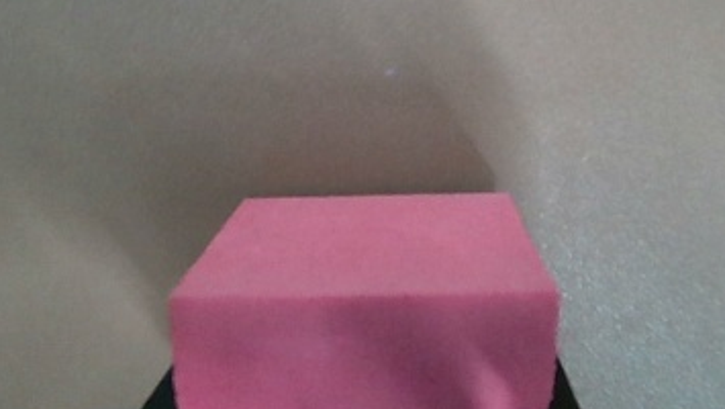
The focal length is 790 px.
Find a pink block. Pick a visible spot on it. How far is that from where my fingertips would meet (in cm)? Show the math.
Where the fingertips would meet: at (373, 400), depth ≈ 16.4 cm
Pink block: at (364, 342), depth ≈ 11.9 cm
Forward = object depth - fingertip depth = 11.9 - 16.4 = -4.5 cm
Right of the fingertips ≈ 0.2 cm
Down from the fingertips ≈ -2.6 cm
Distance = √(forward² + right² + down²) = √((-4.5)² + 0.2² + (-2.6)²) = 5.2 cm
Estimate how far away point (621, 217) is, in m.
0.187
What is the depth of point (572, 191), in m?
0.185
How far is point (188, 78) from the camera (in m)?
0.176
